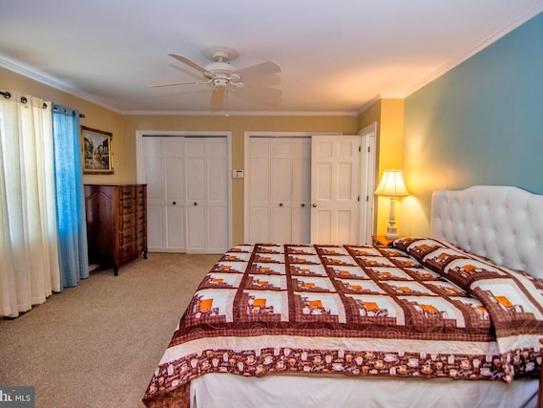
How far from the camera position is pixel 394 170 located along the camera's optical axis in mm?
3383

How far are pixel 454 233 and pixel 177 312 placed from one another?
8.40 ft

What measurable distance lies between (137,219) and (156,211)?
62 cm

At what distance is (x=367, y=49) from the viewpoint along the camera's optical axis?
2.39 m

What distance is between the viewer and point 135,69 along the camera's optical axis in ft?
9.53

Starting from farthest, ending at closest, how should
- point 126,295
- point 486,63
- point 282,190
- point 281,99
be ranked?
1. point 282,190
2. point 281,99
3. point 126,295
4. point 486,63

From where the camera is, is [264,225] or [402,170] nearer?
[402,170]

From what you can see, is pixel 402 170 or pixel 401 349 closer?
pixel 401 349

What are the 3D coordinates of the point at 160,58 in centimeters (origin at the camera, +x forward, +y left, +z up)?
(263, 97, 127)

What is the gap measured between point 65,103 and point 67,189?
1036mm

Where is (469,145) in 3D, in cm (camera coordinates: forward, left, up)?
(238, -159, 47)

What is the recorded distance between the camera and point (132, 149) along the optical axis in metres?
4.78

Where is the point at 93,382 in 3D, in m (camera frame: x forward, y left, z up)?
(1.89, 1.12, -1.12)

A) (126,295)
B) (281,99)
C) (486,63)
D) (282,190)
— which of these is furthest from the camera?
(282,190)

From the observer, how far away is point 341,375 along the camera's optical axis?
1.51 meters

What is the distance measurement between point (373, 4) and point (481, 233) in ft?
5.60

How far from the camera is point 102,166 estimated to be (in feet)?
13.8

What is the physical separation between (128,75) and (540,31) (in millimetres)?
3369

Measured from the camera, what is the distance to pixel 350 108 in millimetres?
4354

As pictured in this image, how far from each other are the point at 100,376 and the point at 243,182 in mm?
3224

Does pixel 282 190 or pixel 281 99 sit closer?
pixel 281 99

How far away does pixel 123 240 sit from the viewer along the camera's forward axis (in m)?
3.95

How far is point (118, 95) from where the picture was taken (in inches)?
151
